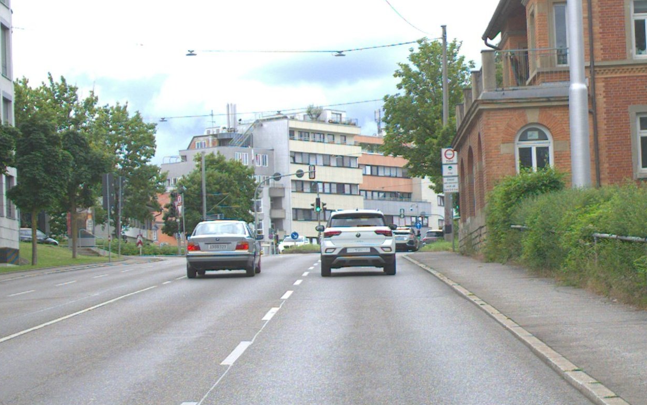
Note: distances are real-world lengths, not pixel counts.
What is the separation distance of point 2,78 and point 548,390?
2650 inches

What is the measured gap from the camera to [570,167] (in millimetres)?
43511

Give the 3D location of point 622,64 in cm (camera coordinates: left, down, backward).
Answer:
(-845, -387, -5037)

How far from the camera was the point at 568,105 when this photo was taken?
165ft

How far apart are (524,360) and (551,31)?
35026 mm

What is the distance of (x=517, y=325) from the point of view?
2175 centimetres

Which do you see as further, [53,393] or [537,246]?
[537,246]

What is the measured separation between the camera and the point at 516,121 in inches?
1980

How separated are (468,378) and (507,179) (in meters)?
34.8

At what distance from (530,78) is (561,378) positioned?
142 feet

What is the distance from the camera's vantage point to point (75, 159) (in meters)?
76.9

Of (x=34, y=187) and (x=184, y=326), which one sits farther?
(x=34, y=187)

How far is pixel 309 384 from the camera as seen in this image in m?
15.4

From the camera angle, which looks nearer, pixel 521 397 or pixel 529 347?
pixel 521 397

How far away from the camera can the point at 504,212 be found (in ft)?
160

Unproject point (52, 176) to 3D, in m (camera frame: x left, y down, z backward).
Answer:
(11.40, -1.08, -75.73)

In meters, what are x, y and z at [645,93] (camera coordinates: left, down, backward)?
(-9.11, -3.05, -50.29)

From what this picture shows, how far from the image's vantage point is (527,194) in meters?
43.7

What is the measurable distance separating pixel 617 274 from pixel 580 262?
621 cm

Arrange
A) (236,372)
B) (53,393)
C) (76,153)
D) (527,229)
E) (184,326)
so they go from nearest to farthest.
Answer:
(53,393), (236,372), (184,326), (527,229), (76,153)

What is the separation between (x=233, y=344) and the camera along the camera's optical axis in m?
20.1

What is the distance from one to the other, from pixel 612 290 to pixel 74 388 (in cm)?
1315

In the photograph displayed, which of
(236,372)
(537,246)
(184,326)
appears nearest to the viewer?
(236,372)
